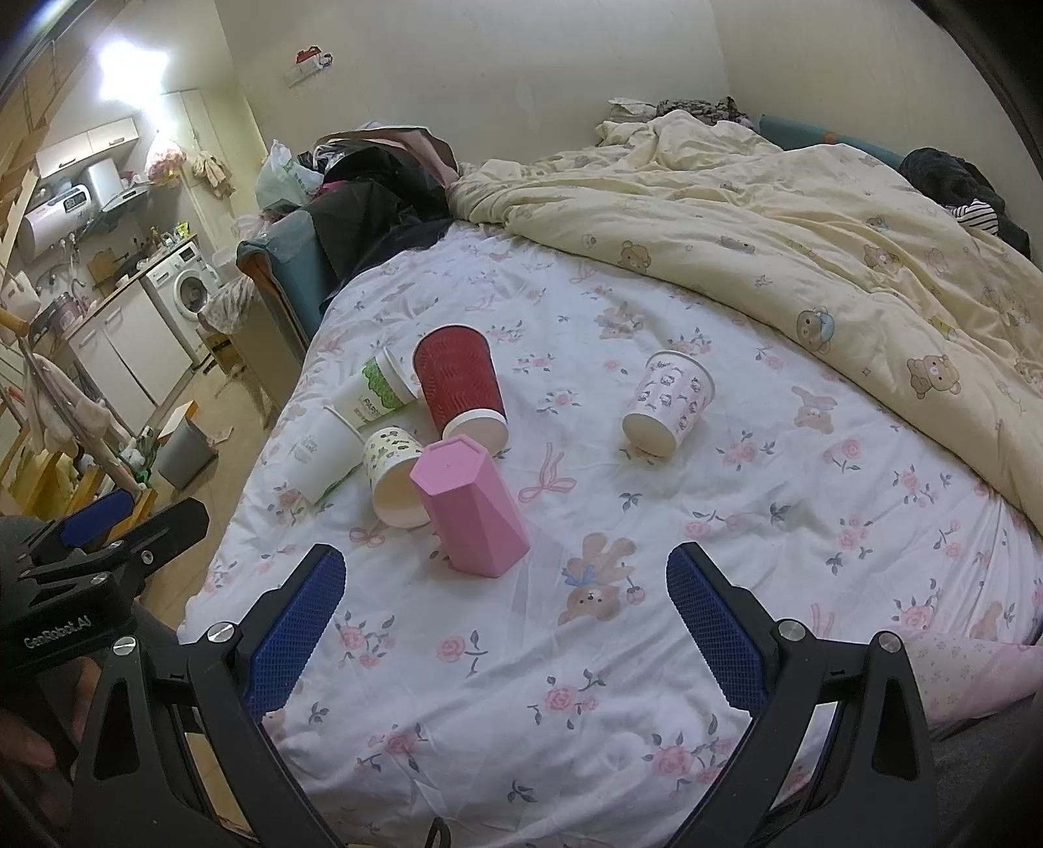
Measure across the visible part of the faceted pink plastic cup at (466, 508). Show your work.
Physical span ≈ 5.5 cm
Opposite edges: (433, 524), (508, 490)
Span in pixels = √((508 − 433)² + (524 − 490)²) = 82 px
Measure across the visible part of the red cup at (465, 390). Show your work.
Physical span ≈ 7.0 cm
Opposite edges: (425, 401), (497, 382)
Span in pixels = √((497 − 425)² + (401 − 382)²) = 74 px
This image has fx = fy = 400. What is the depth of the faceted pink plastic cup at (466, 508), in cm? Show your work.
Depth = focal length × physical span ÷ span in pixels = 400 × 5.5 ÷ 82 = 26.8 cm
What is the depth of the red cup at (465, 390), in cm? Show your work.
Depth = focal length × physical span ÷ span in pixels = 400 × 7.0 ÷ 74 = 37.8 cm
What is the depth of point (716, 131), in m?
0.82
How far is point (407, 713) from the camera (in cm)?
20.8
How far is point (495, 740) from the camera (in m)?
0.19
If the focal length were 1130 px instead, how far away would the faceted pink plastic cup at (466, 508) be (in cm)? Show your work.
Depth = focal length × physical span ÷ span in pixels = 1130 × 5.5 ÷ 82 = 75.8 cm
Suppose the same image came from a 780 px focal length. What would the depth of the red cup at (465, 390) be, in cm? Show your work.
Depth = focal length × physical span ÷ span in pixels = 780 × 7.0 ÷ 74 = 73.8 cm
